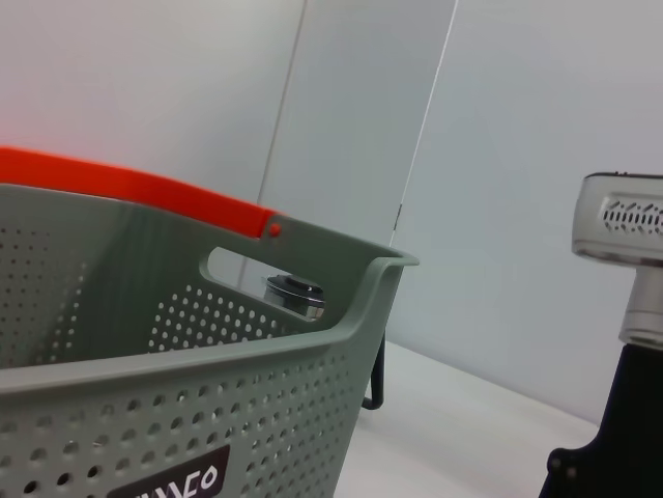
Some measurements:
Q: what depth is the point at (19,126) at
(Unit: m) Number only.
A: 0.43
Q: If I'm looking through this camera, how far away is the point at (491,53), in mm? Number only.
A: 931
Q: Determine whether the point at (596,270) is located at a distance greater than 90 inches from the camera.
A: no
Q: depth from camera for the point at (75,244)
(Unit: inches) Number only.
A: 18
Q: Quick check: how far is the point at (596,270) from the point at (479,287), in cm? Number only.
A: 16
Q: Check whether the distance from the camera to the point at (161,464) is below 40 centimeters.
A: yes
